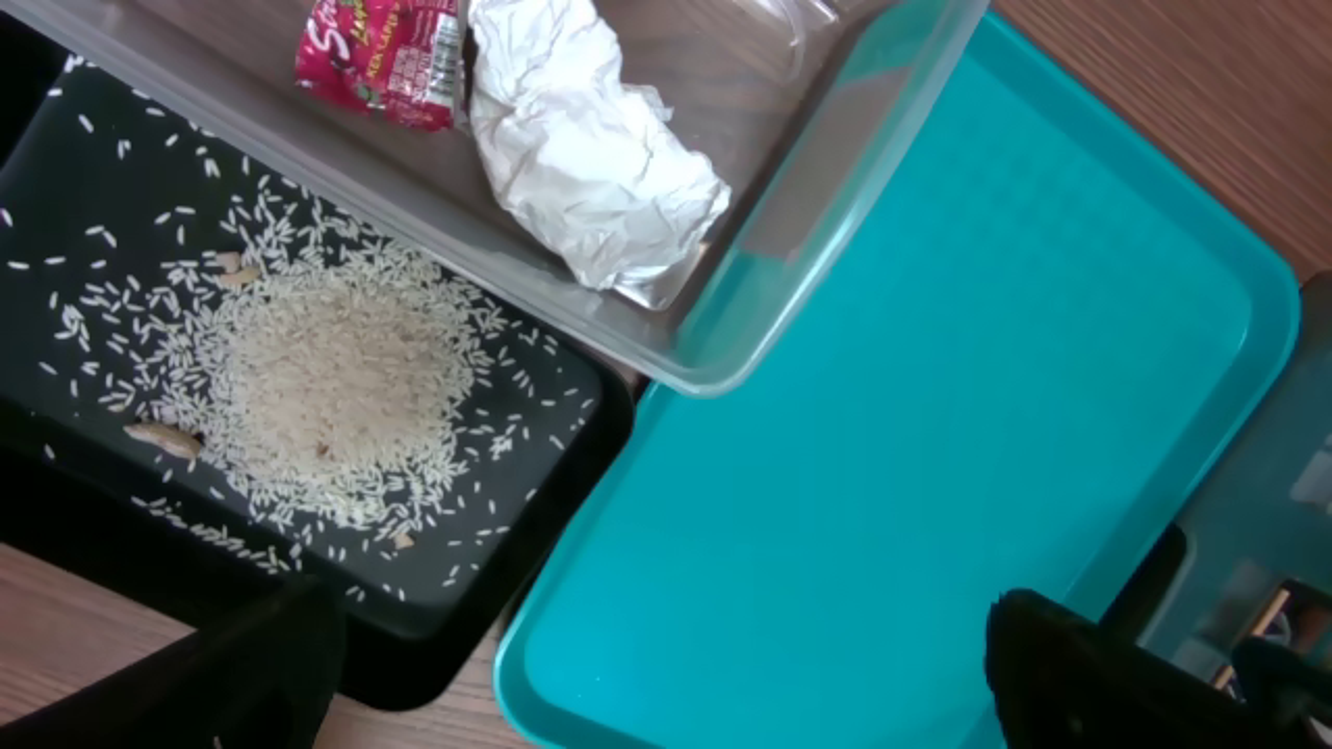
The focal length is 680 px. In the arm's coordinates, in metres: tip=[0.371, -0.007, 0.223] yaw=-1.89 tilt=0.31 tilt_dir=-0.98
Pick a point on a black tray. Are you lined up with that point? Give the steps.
Black tray: pixel (80, 184)
Spot straight below the gripper: (573, 346)
Error right in the image ~ -0.192 m
Error up in the image ~ 0.068 m
Image right, in the arm's axes = (cos(yaw), sin(yaw)) = (cos(-1.89), sin(-1.89)) = (-0.314, -0.949)
Image up, in the arm's axes = (-sin(yaw), cos(yaw)) = (0.949, -0.314)
Move = error right * image right + error up * image up = -0.192 * (-0.314, -0.949) + 0.068 * (0.949, -0.314) = (0.125, 0.161) m
Target = tip + move = (0.371, -0.007) + (0.125, 0.161) = (0.496, 0.154) m
Distance to move = sqrt(0.125**2 + 0.161**2) = 0.204 m
Lined up (within 0.02 m)? 0.204 >= 0.02, so no
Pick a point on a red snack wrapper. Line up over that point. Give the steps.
Red snack wrapper: pixel (381, 44)
Spot straight below the gripper: (573, 346)
Error right in the image ~ -0.072 m
Error up in the image ~ 0.122 m
Image right, in the arm's axes = (cos(yaw), sin(yaw)) = (cos(-1.89), sin(-1.89)) = (-0.314, -0.949)
Image up, in the arm's axes = (-sin(yaw), cos(yaw)) = (0.949, -0.314)
Move = error right * image right + error up * image up = -0.072 * (-0.314, -0.949) + 0.122 * (0.949, -0.314) = (0.138, 0.030) m
Target = tip + move = (0.371, -0.007) + (0.138, 0.030) = (0.509, 0.023) m
Distance to move = sqrt(0.138**2 + 0.030**2) = 0.141 m
Lined up already (within 0.02 m)? 0.141 >= 0.02, so no
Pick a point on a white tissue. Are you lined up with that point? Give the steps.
White tissue: pixel (617, 196)
Spot straight below the gripper: (573, 346)
Error right in the image ~ 0.014 m
Error up in the image ~ 0.066 m
Image right, in the arm's axes = (cos(yaw), sin(yaw)) = (cos(-1.89), sin(-1.89)) = (-0.314, -0.949)
Image up, in the arm's axes = (-sin(yaw), cos(yaw)) = (0.949, -0.314)
Move = error right * image right + error up * image up = 0.014 * (-0.314, -0.949) + 0.066 * (0.949, -0.314) = (0.058, -0.034) m
Target = tip + move = (0.371, -0.007) + (0.058, -0.034) = (0.429, -0.041) m
Distance to move = sqrt(0.058**2 + (-0.034)**2) = 0.067 m
Lined up (within 0.02 m)? 0.067 >= 0.02, so no
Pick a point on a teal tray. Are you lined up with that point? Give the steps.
Teal tray: pixel (987, 415)
Spot straight below the gripper: (573, 346)
Error right in the image ~ 0.219 m
Error up in the image ~ -0.041 m
Image right, in the arm's axes = (cos(yaw), sin(yaw)) = (cos(-1.89), sin(-1.89)) = (-0.314, -0.949)
Image up, in the arm's axes = (-sin(yaw), cos(yaw)) = (0.949, -0.314)
Move = error right * image right + error up * image up = 0.219 * (-0.314, -0.949) + (-0.041) * (0.949, -0.314) = (-0.108, -0.195) m
Target = tip + move = (0.371, -0.007) + (-0.108, -0.195) = (0.263, -0.202) m
Distance to move = sqrt((-0.108)**2 + (-0.195)**2) = 0.223 m
Lined up (within 0.02 m)? 0.223 >= 0.02, so no
